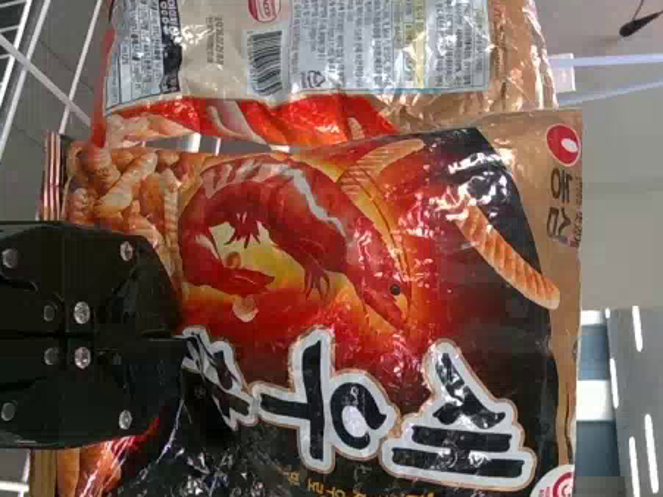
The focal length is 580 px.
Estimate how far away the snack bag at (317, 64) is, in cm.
25.5
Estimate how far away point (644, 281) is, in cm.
166.9
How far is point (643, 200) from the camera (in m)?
1.350
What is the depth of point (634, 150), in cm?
132.0
